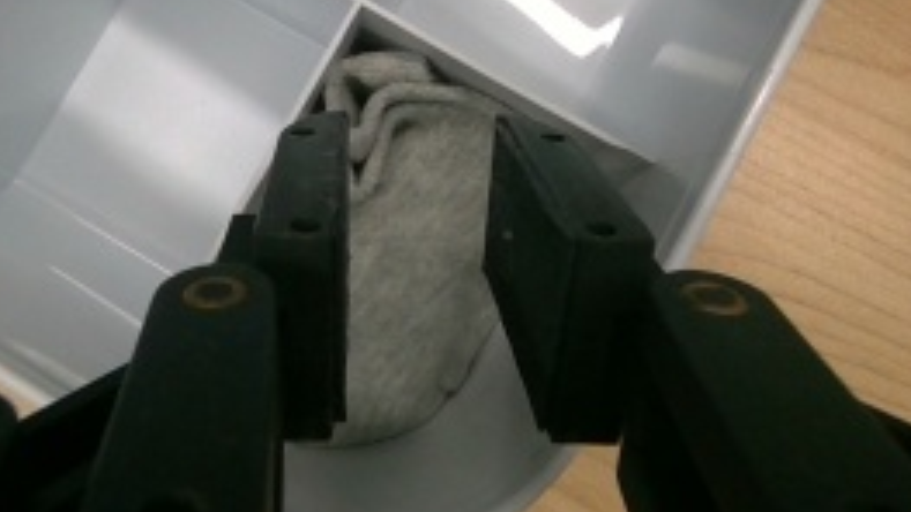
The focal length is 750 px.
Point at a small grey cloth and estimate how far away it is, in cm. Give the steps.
Position in the image: (424, 316)
Opposite edges: (412, 56), (420, 422)
Size in the image = √((420 - 412)² + (422 - 56)²) = 366 px
True size ≈ 7.0 cm
Distance = focal length · true size / size in the image = 750 · 7.0 / 366 = 14.3 cm
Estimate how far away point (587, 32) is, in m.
0.187
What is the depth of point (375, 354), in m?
0.143
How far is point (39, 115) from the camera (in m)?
0.179
